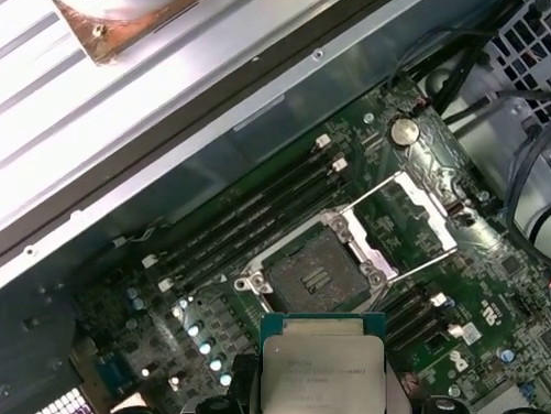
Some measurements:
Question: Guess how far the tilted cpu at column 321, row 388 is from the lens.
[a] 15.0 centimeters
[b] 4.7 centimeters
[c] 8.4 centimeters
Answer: a

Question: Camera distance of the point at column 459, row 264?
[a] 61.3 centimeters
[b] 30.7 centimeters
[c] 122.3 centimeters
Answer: b

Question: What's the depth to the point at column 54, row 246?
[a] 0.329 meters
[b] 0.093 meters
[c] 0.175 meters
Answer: c

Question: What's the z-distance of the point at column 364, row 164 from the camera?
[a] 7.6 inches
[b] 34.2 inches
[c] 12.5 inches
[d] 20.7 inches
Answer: c

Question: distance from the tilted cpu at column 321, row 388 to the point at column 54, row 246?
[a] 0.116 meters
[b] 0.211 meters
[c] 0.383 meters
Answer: a

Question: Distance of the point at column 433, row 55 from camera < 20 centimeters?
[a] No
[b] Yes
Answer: a

